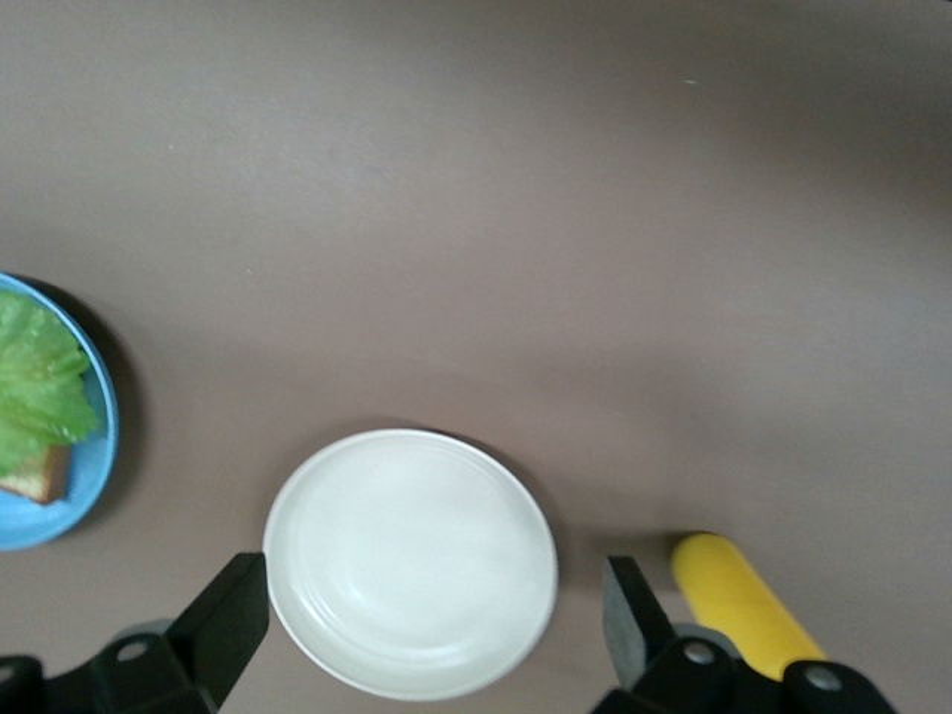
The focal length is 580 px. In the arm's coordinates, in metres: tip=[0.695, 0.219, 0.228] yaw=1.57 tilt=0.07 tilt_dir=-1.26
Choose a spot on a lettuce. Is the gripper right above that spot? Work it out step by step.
Lettuce: pixel (45, 408)
Going straight down, the gripper lands at: (481, 401)
Error right in the image ≈ -0.284 m
Error up in the image ≈ 0.003 m
Image right, in the arm's axes = (cos(yaw), sin(yaw)) = (cos(1.57), sin(1.57)) = (0.001, 1.000)
Image up, in the arm's axes = (-sin(yaw), cos(yaw)) = (-1.000, 0.001)
Move = error right × image right + error up × image up = -0.284 × (0.001, 1.000) + 0.003 × (-1.000, 0.001) = (-0.003, -0.284) m
New position = tip + move = (0.695, 0.219) + (-0.003, -0.284) = (0.692, -0.065) m
Length of the move = √((-0.003)² + (-0.284)²) = 0.284 m
Lined up (within 0.02 m)? 0.284 ≥ 0.02, so no
